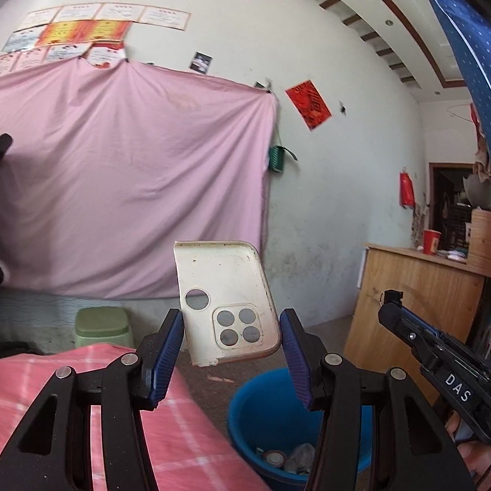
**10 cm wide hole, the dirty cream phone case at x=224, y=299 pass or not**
yes

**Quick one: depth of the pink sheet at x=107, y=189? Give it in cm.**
87.1

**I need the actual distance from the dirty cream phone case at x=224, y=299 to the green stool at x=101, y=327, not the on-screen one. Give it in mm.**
844

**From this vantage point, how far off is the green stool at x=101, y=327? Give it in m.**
0.766

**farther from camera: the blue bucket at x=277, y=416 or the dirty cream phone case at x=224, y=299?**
blue bucket

